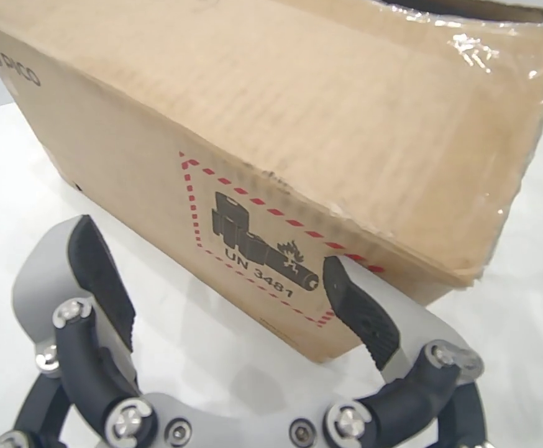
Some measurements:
Operator: point (332, 331) or point (271, 86) nearer to camera
Robot: point (271, 86)
Operator: Estimate the true distance between point (271, 86) and point (448, 393). [m] Digits only.
Robot: 0.121
Operator: Need to know the nearer one: point (376, 347) or point (32, 95).
Robot: point (376, 347)
Operator: At what distance from the camera does point (229, 132) appear, in m? Digits only.
Robot: 0.116
Operator: How far is point (229, 132) located from point (32, 95), in m? Digits only.
Robot: 0.151
